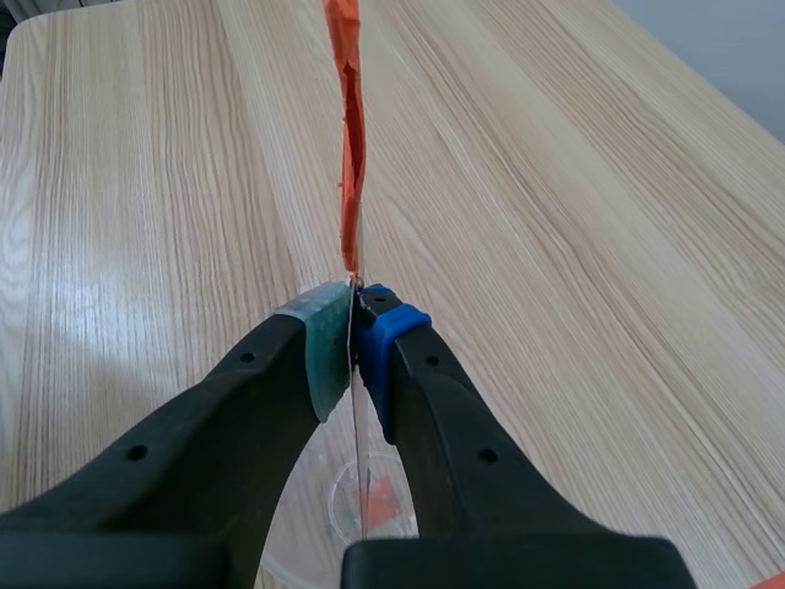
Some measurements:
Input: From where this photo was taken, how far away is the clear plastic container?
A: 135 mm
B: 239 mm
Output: B
